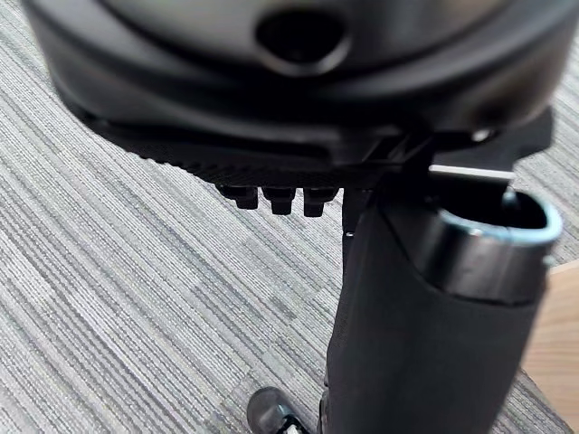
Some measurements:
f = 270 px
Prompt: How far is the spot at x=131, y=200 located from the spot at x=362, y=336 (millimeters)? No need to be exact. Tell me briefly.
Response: Roughly 564 millimeters.

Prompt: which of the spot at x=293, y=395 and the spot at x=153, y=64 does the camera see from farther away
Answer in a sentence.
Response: That's the spot at x=293, y=395.

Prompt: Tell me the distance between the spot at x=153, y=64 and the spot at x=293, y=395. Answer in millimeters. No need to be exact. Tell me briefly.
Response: About 473 millimeters, straight-line.

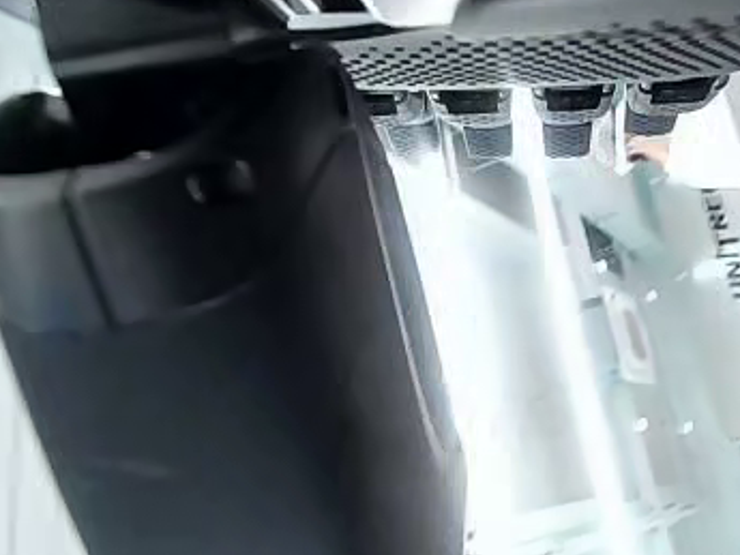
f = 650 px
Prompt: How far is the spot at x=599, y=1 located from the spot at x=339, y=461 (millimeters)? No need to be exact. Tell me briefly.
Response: Roughly 50 millimeters.

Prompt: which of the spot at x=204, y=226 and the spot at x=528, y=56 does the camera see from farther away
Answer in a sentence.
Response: That's the spot at x=528, y=56.

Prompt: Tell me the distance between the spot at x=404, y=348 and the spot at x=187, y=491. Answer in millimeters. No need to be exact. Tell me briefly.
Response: About 24 millimeters, straight-line.

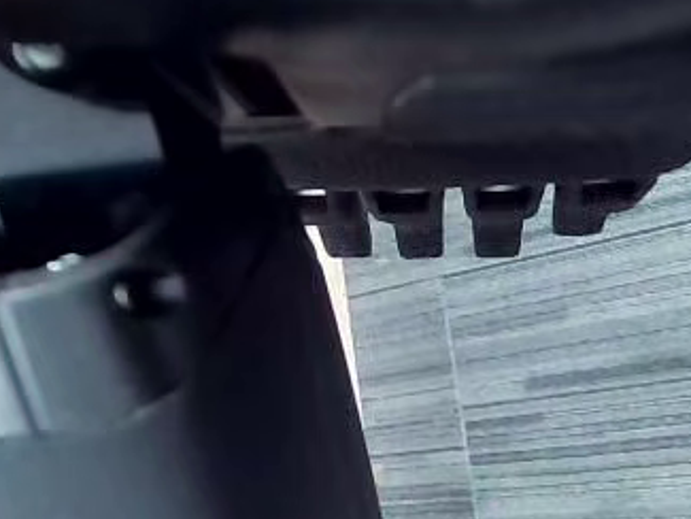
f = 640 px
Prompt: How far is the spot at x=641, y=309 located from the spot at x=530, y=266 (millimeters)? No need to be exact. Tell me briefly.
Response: Roughly 114 millimeters.

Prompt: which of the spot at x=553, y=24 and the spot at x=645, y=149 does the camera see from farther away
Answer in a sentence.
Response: That's the spot at x=645, y=149.

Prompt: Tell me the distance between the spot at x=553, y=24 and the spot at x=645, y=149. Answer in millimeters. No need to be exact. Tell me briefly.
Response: About 30 millimeters, straight-line.

